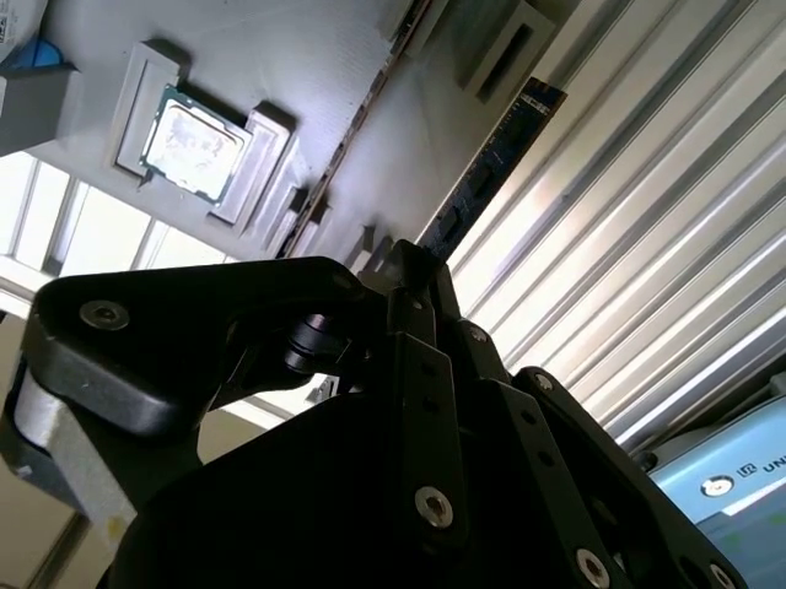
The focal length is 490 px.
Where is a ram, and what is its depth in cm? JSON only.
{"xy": [495, 171], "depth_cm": 13.9}
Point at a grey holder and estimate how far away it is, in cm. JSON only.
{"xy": [265, 138], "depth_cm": 20.2}
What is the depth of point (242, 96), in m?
0.202
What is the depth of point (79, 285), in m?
0.076
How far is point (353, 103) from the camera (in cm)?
20.4
